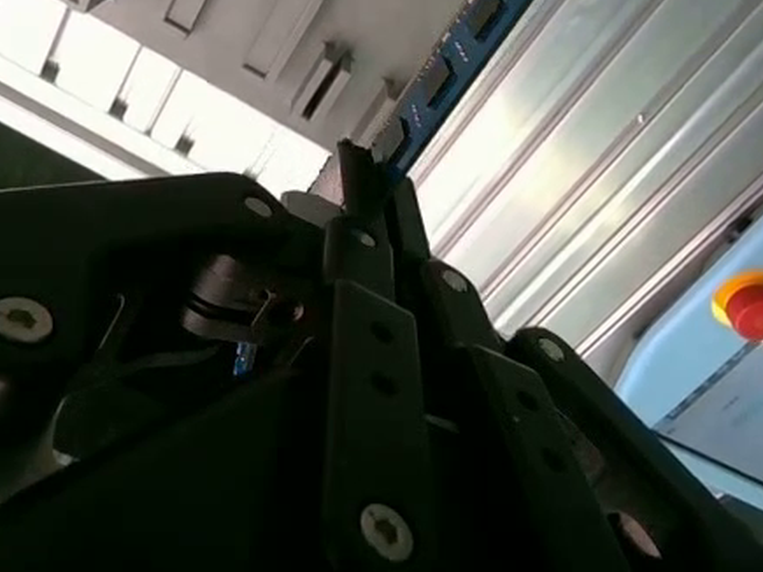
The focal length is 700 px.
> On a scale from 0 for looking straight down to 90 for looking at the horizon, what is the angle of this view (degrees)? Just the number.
35
